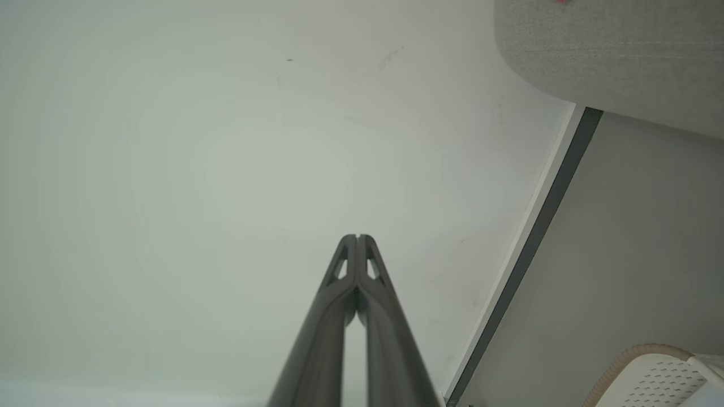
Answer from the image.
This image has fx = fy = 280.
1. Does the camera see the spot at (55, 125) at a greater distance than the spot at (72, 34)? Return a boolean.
True
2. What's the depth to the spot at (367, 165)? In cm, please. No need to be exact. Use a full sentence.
In camera coordinates, the spot at (367, 165) has a depth of 54cm.
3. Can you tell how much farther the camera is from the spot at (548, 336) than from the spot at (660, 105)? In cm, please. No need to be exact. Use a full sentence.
The offset in depth of the spot at (548, 336) relative to the spot at (660, 105) is 42cm.
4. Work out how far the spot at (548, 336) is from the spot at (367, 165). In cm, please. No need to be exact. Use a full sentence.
The vector from the spot at (548, 336) to the spot at (367, 165) has a length of 56cm.
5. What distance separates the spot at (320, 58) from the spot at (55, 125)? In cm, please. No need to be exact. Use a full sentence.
From the spot at (320, 58) to the spot at (55, 125) it is 50cm.
